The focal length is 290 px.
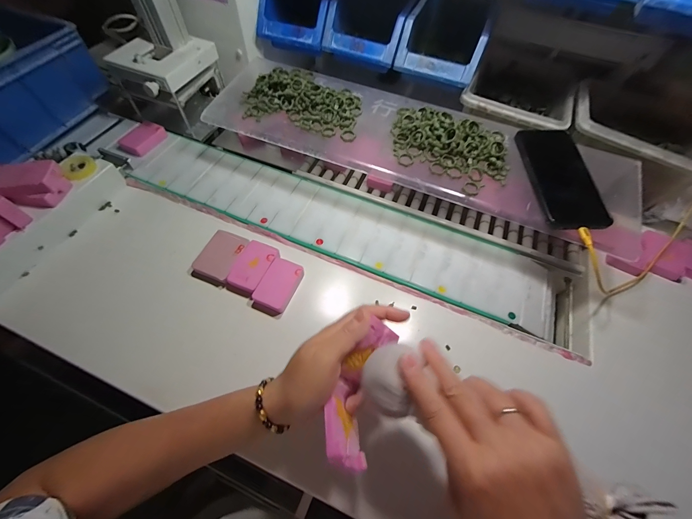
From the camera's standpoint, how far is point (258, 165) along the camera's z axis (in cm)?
51.7

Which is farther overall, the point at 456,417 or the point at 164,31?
the point at 164,31

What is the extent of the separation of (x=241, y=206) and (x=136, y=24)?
37.5 centimetres

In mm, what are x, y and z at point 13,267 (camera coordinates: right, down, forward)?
(-430, 10, 380)

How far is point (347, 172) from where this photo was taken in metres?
0.53

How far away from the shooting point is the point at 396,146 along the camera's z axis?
41.1cm

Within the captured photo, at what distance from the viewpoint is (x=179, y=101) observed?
0.50 meters

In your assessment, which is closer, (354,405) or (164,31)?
(354,405)

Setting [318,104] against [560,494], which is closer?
[560,494]

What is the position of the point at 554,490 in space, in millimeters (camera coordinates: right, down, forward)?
(121, 134, 170)

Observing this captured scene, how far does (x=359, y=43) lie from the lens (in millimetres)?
462

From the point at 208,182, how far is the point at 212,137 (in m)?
0.13

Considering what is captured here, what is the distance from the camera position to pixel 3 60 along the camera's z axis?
42.6cm

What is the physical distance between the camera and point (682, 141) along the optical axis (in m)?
0.45

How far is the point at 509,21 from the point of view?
50.8 cm

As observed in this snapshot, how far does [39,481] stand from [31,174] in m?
0.35

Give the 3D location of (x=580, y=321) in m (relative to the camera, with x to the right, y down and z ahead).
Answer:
(0.337, 0.089, 0.421)

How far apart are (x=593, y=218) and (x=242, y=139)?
0.56 meters

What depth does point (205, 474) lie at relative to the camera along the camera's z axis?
425 millimetres

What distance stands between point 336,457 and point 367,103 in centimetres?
46.2

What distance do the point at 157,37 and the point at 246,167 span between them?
0.25 m

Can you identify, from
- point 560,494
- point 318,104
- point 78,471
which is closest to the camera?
point 560,494

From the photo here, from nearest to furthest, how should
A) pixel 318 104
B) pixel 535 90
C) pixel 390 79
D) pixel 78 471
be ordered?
pixel 78 471 < pixel 318 104 < pixel 535 90 < pixel 390 79
